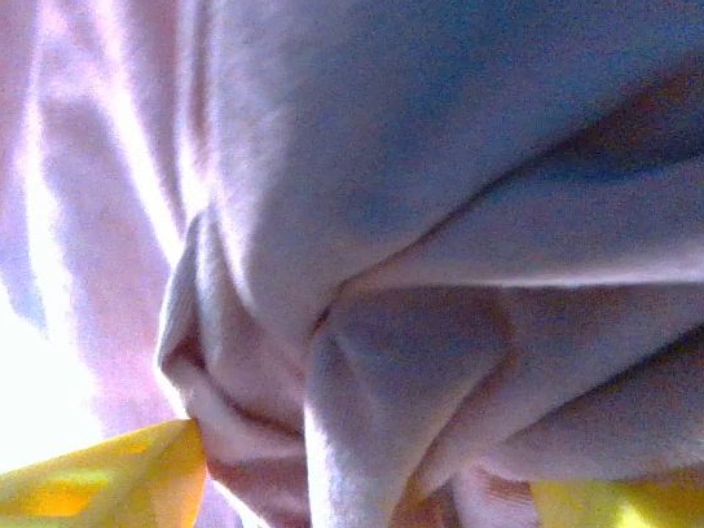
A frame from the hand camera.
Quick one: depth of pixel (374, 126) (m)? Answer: Estimated at 0.061 m.
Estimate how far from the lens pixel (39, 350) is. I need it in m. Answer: That's 0.129 m.
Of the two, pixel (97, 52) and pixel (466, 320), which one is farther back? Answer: Pixel (97, 52) is the farther one.
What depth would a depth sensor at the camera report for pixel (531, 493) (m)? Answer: Roughly 0.082 m from the viewpoint.
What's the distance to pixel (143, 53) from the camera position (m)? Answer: I'd estimate 0.084 m.
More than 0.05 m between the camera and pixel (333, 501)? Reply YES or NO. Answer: YES
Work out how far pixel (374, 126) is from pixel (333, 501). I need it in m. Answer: About 0.054 m.
